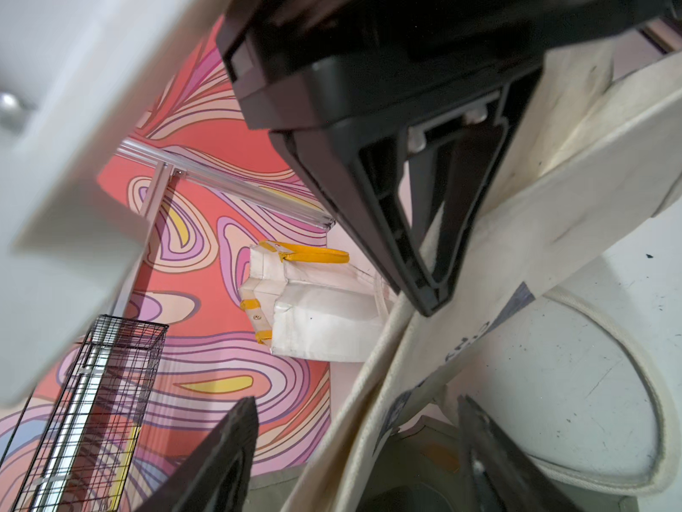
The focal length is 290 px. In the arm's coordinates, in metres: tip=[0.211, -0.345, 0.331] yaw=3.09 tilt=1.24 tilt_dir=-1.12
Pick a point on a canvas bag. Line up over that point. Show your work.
Canvas bag: at (640, 126)
Where the gripper would land: (647, 417)
Error right in the picture ≈ 0.091 m (measured parallel to the ground, though from here the point appears left of the landing spot)
Error up in the picture ≈ 0.091 m
Picture right, in the arm's axes = (cos(yaw), sin(yaw)) = (cos(3.09), sin(3.09)) = (-0.999, 0.052)
Picture up, in the arm's axes = (-sin(yaw), cos(yaw)) = (-0.052, -0.999)
Move = error right * picture right + error up * picture up = 0.091 * (-0.999, 0.052) + 0.091 * (-0.052, -0.999) = (-0.096, -0.086) m
Goal = tip + move = (0.211, -0.345) + (-0.096, -0.086) = (0.115, -0.431) m
Distance to move = sqrt((-0.096)^2 + (-0.086)^2) = 0.129 m
Lined up to begin with (within 0.02 m)? 0.129 >= 0.02, so no
